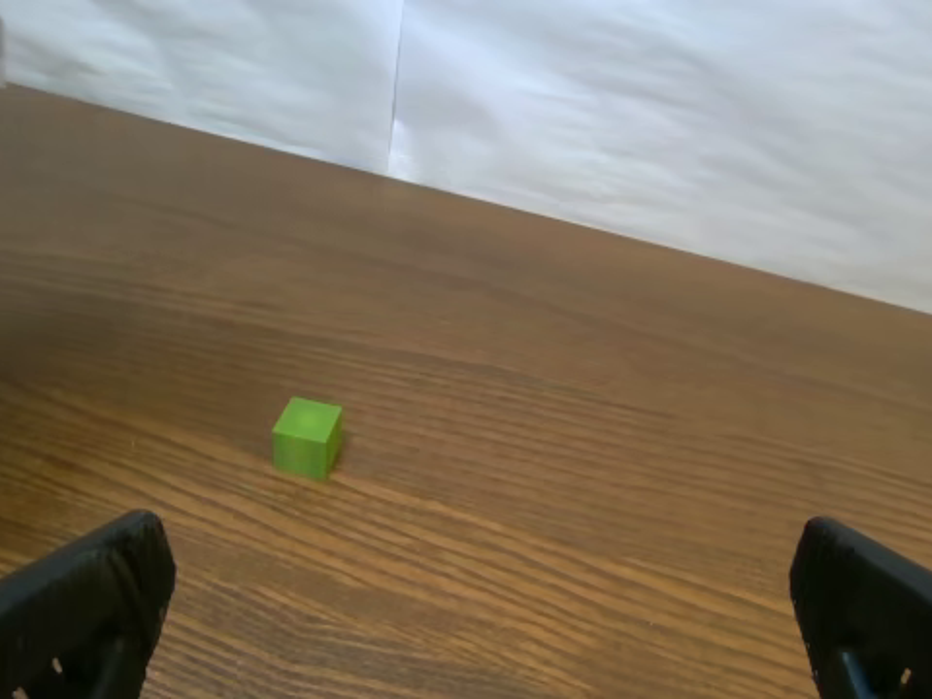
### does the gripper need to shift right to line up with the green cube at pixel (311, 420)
no

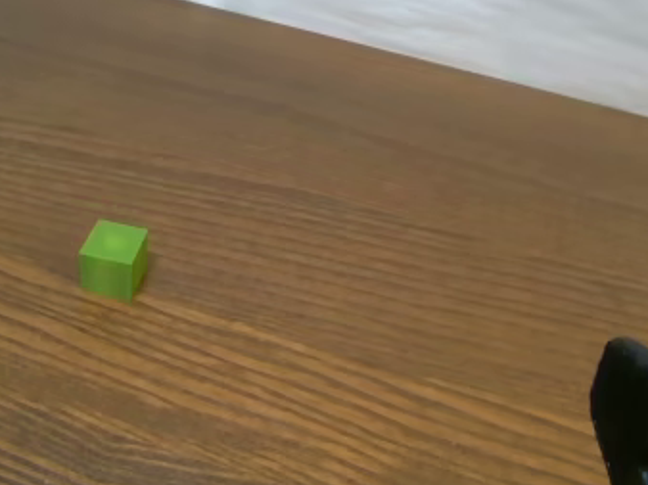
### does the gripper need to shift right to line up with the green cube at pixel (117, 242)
no

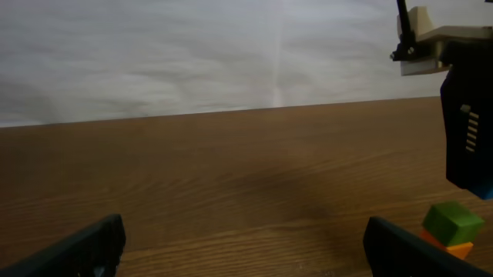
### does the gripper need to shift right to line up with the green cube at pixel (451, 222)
yes

